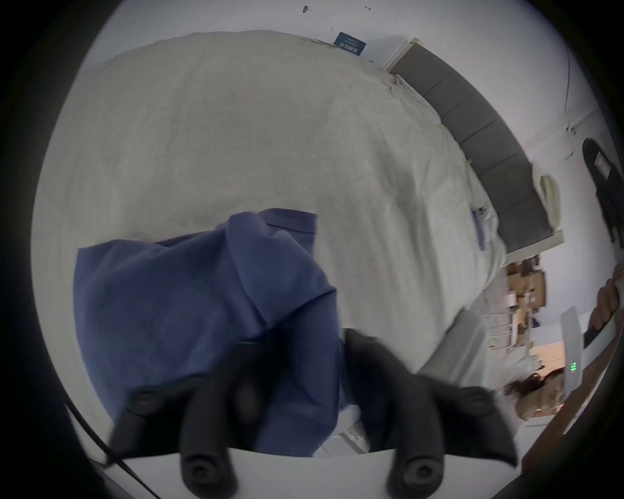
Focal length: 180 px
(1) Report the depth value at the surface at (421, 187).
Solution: about 31.1 cm
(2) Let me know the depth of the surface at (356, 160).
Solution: about 24.7 cm
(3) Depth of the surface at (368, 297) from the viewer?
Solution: about 20.1 cm
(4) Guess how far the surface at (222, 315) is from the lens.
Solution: about 11.5 cm
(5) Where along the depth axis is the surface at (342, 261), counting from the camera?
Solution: about 19.6 cm
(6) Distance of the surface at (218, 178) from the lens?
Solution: about 15.6 cm
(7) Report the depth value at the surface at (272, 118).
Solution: about 20.3 cm
